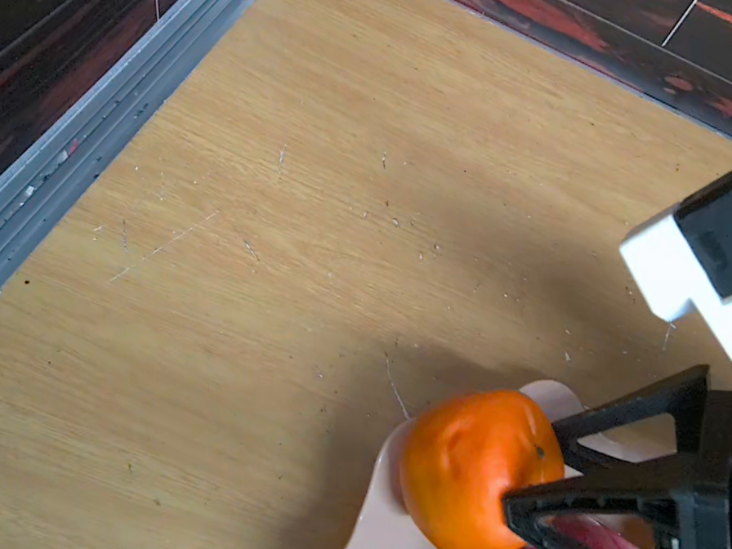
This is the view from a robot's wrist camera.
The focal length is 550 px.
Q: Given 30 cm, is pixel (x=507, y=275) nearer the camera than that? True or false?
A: False
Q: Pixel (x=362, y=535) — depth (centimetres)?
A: 26.1 cm
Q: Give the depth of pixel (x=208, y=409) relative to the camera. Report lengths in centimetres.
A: 33.1 cm
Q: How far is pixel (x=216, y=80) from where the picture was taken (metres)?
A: 0.466 m
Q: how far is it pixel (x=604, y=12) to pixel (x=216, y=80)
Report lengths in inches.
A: 16.2 in
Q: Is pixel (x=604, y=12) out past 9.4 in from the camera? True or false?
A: True
